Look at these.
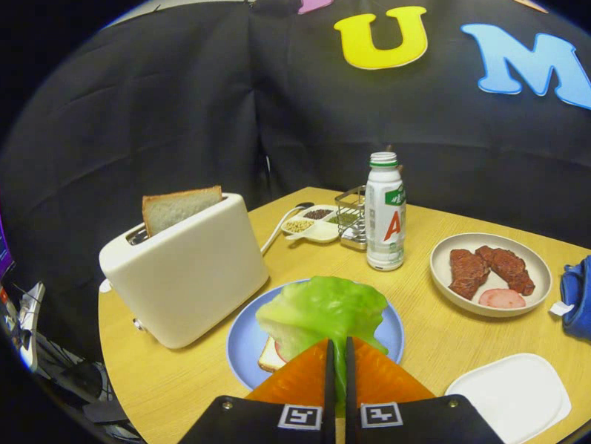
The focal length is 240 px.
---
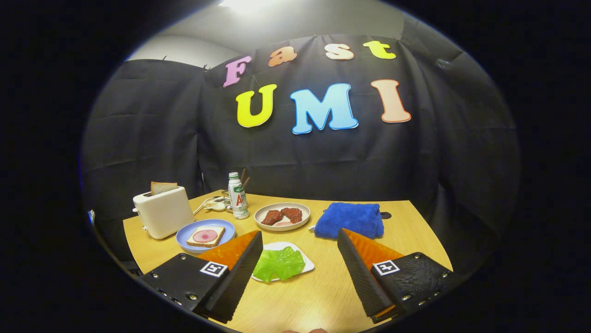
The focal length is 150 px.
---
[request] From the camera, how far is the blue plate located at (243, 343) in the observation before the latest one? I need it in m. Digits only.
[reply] 0.250
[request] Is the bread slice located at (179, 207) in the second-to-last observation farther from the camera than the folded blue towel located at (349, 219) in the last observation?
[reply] No
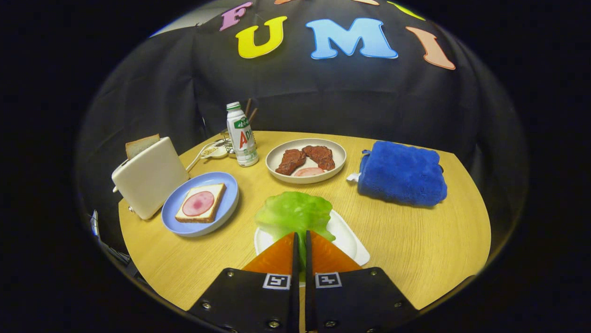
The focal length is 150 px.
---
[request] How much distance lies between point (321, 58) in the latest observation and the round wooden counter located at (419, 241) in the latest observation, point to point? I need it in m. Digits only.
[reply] 0.712
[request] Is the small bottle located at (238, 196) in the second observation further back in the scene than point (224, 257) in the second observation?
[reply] Yes
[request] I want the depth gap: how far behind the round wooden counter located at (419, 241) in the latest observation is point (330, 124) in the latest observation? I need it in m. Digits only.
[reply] 0.459
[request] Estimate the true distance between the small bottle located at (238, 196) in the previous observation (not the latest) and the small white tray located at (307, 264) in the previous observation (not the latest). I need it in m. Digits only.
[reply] 0.387
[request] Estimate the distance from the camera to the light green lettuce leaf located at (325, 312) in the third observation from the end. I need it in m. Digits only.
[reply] 0.148
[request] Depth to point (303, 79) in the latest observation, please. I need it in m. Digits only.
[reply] 0.549
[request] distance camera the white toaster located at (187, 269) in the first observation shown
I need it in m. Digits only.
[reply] 0.270
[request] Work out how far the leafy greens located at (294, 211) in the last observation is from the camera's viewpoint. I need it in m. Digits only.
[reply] 0.158
